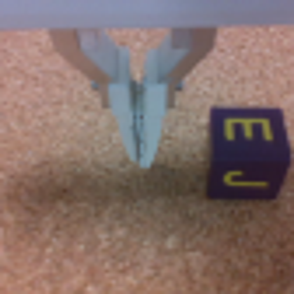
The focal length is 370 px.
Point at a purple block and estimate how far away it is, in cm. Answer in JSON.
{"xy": [243, 155], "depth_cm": 16.8}
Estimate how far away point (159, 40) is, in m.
0.287
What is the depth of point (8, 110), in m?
0.246
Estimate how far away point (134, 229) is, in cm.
18.6
